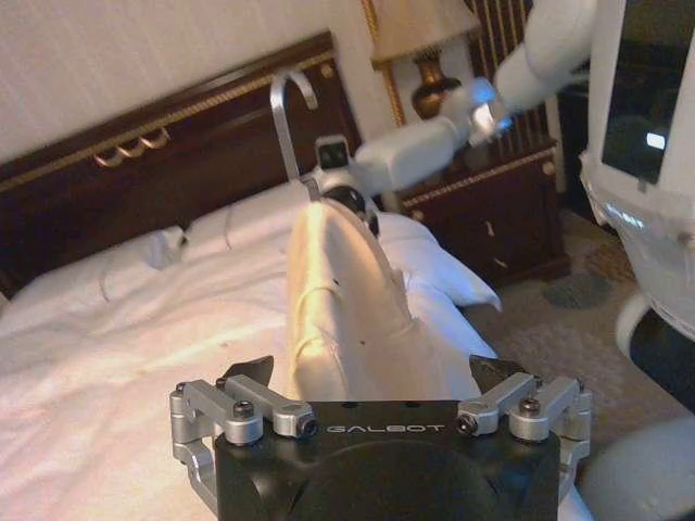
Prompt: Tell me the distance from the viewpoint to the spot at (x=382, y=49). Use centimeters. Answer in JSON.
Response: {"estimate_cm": 159.6}

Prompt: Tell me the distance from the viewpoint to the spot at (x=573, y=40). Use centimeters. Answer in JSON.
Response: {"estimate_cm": 49.0}

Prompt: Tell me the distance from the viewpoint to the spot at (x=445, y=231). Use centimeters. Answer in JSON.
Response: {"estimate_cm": 169.0}

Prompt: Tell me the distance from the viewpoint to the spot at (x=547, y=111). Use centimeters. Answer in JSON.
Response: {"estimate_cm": 203.9}

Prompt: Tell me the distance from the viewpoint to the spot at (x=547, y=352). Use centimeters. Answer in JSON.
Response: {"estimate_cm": 154.0}

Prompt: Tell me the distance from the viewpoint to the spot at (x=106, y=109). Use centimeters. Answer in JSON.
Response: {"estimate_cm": 184.7}

